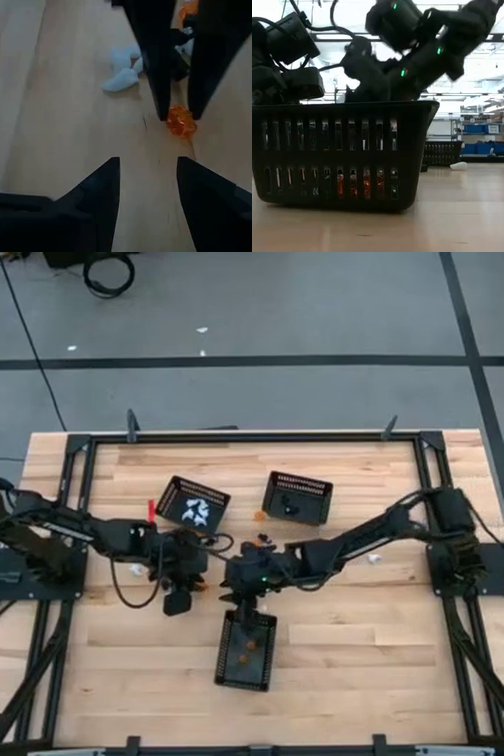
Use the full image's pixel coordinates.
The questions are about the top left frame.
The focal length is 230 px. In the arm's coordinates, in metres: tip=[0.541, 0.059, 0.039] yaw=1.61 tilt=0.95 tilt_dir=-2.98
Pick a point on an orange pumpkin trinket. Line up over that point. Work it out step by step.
Orange pumpkin trinket: pixel (182, 122)
Where the gripper would land: (153, 193)
Offset right in the image: about 0.023 m
Offset up in the image: about 0.038 m
Image right, in the arm's axes = (cos(yaw), sin(yaw)) = (cos(1.61), sin(1.61)) = (-0.039, 0.999)
Image up, in the arm's axes = (-sin(yaw), cos(yaw)) = (-0.999, -0.039)
Move = offset right * image right + offset up * image up = 0.023 * (-0.039, 0.999) + 0.038 * (-0.999, -0.039) = (-0.039, 0.021) m
New position = tip + move = (0.541, 0.059) + (-0.039, 0.021) = (0.502, 0.080) m
Distance to move = sqrt((-0.039)^2 + 0.021^2) = 0.044 m
Lined up before moving (within 0.02 m)? 0.044 >= 0.02, so no
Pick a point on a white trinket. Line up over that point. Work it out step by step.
White trinket: pixel (125, 73)
Where the gripper would land: (153, 193)
Offset right in the image: about -0.016 m
Offset up in the image: about 0.095 m
Image right, in the arm's axes = (cos(yaw), sin(yaw)) = (cos(1.61), sin(1.61)) = (-0.039, 0.999)
Image up, in the arm's axes = (-sin(yaw), cos(yaw)) = (-0.999, -0.039)
Move = offset right * image right + offset up * image up = -0.016 * (-0.039, 0.999) + 0.095 * (-0.999, -0.039) = (-0.094, -0.020) m
New position = tip + move = (0.541, 0.059) + (-0.094, -0.020) = (0.447, 0.039) m
Distance to move = sqrt((-0.094)^2 + (-0.020)^2) = 0.096 m
Lined up before moving (within 0.02 m)? 0.096 >= 0.02, so no
